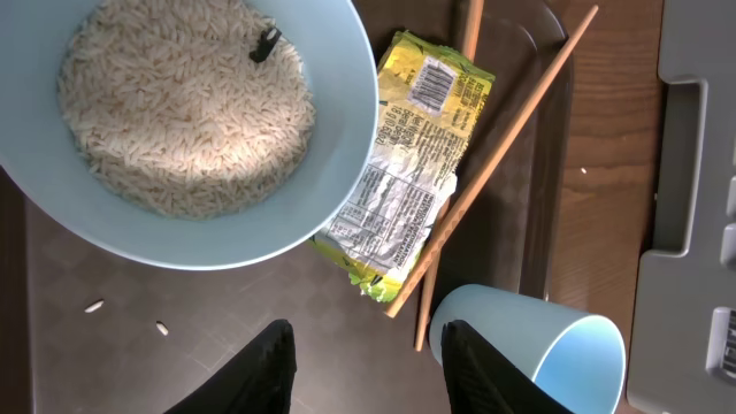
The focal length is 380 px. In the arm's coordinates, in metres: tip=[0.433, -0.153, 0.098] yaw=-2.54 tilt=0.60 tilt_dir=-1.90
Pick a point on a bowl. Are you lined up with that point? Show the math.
Bowl: at (231, 240)
Spot straight below the gripper: (268, 254)
Gap right in the image: about -0.021 m
Gap up in the image: about 0.015 m
Image right, in the arm's axes = (cos(yaw), sin(yaw)) = (cos(-2.54), sin(-2.54)) = (-0.824, -0.566)
Image up, in the arm's axes = (-sin(yaw), cos(yaw)) = (0.566, -0.824)
Move = gap right * image right + gap up * image up = -0.021 * (-0.824, -0.566) + 0.015 * (0.566, -0.824) = (0.026, 0.000) m
Target = tip + move = (0.433, -0.153) + (0.026, 0.000) = (0.459, -0.153) m
Length of the move = sqrt(0.026^2 + 0.000^2) = 0.026 m
Lined up (within 0.02 m)? 0.026 >= 0.02, so no
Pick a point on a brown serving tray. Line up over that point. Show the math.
Brown serving tray: at (497, 251)
Spot straight below the gripper: (268, 254)
Gap right in the image: about 0.156 m
Gap up in the image: about -0.013 m
Image right, in the arm's axes = (cos(yaw), sin(yaw)) = (cos(-2.54), sin(-2.54)) = (-0.824, -0.566)
Image up, in the arm's axes = (-sin(yaw), cos(yaw)) = (0.566, -0.824)
Move = gap right * image right + gap up * image up = 0.156 * (-0.824, -0.566) + (-0.013) * (0.566, -0.824) = (-0.136, -0.078) m
Target = tip + move = (0.433, -0.153) + (-0.136, -0.078) = (0.297, -0.231) m
Length of the move = sqrt((-0.136)^2 + (-0.078)^2) = 0.157 m
Lined up to begin with (within 0.02 m)? 0.157 >= 0.02, so no
